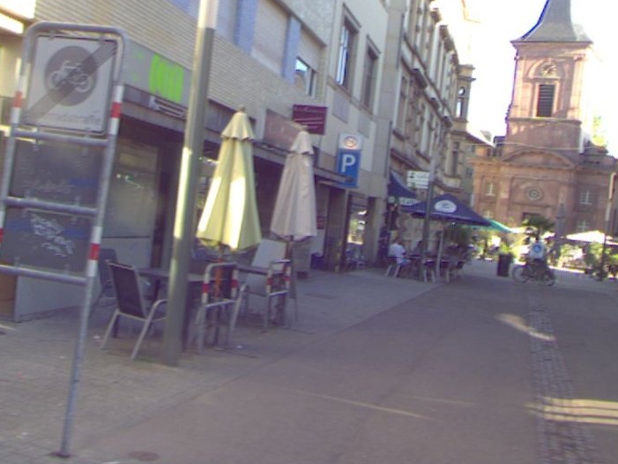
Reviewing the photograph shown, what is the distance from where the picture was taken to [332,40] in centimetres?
2309

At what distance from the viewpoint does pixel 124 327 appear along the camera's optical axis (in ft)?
34.7

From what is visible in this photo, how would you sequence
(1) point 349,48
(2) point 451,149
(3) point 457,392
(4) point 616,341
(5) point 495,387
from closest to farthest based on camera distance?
(3) point 457,392
(5) point 495,387
(4) point 616,341
(1) point 349,48
(2) point 451,149

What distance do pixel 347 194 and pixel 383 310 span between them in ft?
33.4

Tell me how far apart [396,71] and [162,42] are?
2027cm

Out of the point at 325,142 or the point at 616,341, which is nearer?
the point at 616,341

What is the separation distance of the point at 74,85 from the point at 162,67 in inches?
224

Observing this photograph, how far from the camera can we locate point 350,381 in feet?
30.0

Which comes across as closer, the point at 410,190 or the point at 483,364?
the point at 483,364

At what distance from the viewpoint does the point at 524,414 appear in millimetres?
8757

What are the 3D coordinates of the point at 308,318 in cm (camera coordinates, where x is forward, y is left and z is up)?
(1423, 5, -136)

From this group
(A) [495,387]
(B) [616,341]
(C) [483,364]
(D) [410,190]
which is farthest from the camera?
(D) [410,190]

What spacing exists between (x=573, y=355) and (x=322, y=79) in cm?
1035

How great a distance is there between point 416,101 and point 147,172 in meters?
29.5

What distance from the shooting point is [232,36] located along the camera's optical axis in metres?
15.9

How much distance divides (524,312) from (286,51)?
9103 mm

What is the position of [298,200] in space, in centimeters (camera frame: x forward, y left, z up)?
(1241, 17, 44)

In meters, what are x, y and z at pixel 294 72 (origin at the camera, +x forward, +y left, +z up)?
(19.94, 0.36, 3.52)

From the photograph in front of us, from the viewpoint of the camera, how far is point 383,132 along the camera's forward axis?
104ft

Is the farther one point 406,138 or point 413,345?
point 406,138

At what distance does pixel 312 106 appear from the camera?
2165 centimetres

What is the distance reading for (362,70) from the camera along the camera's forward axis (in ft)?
91.4

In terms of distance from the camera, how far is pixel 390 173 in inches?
1382
